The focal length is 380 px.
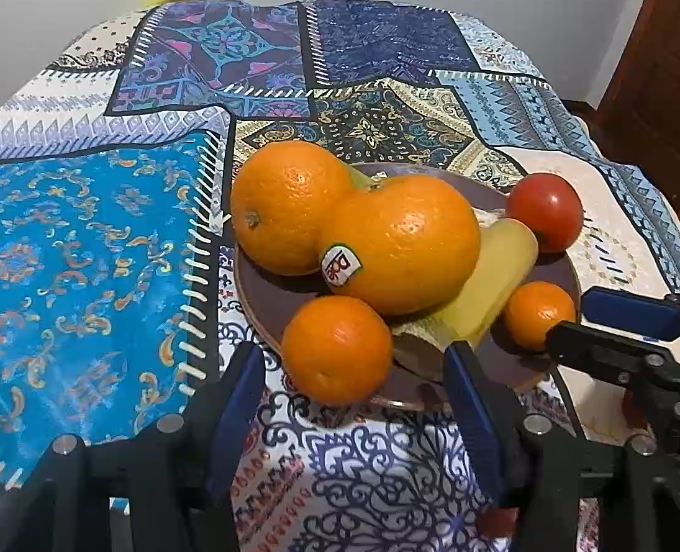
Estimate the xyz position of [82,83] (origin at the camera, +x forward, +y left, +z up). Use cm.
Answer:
(27.5, 25.6, 18.2)

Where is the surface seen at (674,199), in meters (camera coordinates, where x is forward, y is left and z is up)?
(1.306, -1.637, 0.348)

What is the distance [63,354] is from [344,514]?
0.15 metres

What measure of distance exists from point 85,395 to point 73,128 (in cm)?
24.0

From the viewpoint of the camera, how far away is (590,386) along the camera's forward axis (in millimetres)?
172

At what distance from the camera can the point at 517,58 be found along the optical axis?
41.7 centimetres

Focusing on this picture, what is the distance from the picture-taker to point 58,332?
0.15 meters

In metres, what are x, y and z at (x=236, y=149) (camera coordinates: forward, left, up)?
(0.278, 0.081, 0.097)

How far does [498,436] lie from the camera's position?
0.237 feet

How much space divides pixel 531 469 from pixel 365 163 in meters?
0.24

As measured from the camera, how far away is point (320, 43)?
15.51 inches

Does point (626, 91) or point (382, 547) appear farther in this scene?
point (626, 91)

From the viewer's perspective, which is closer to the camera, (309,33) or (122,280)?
(122,280)

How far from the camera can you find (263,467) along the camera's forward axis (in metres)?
0.14

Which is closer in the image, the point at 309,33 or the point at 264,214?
the point at 264,214

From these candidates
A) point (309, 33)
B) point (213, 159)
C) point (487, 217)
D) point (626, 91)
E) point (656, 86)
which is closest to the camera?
point (487, 217)

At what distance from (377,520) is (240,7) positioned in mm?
539

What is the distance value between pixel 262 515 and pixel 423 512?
65 mm

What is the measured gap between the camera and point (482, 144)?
0.33 meters

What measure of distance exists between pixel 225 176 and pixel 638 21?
7.273ft

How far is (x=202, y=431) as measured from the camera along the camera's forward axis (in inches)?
3.00

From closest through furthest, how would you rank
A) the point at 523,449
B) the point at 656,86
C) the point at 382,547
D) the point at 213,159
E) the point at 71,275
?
the point at 523,449
the point at 382,547
the point at 71,275
the point at 213,159
the point at 656,86

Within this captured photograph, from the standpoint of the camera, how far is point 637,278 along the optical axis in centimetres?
22.6
